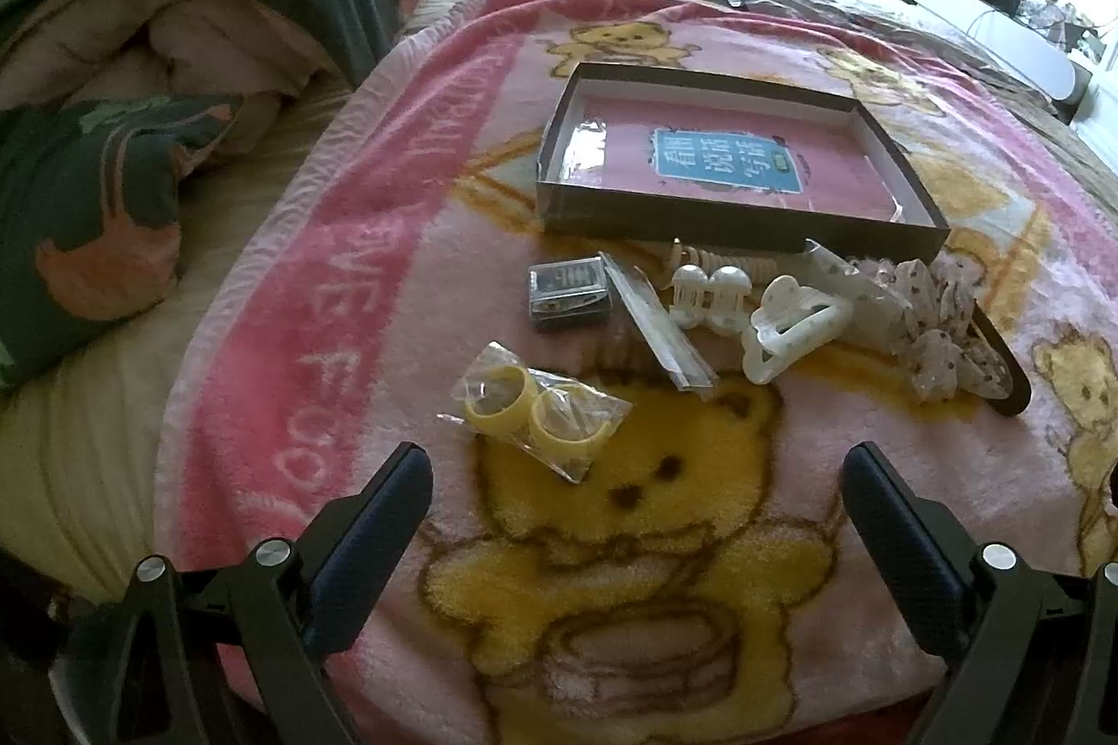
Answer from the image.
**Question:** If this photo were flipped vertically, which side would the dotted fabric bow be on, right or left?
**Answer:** right

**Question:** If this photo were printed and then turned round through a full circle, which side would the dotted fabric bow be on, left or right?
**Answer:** right

